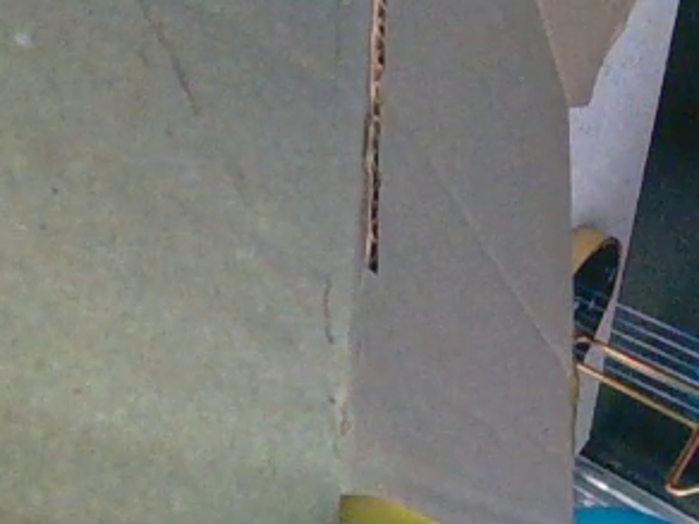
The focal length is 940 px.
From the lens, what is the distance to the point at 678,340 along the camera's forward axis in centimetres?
79.6

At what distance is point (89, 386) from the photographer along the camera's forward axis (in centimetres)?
6.4

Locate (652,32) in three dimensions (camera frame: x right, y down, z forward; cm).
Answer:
(18.2, -13.9, 56.1)

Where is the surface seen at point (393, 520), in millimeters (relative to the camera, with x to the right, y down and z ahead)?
(4, 23, 85)

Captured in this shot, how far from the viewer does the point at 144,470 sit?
68 mm

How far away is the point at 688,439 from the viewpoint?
87.9 cm

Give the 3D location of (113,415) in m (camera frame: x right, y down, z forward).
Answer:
(-0.017, 0.011, 0.066)

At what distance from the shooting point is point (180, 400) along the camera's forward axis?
72 mm

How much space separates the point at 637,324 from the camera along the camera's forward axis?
814 mm

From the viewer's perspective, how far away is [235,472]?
76 millimetres

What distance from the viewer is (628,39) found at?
529mm

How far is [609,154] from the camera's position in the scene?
0.60 meters
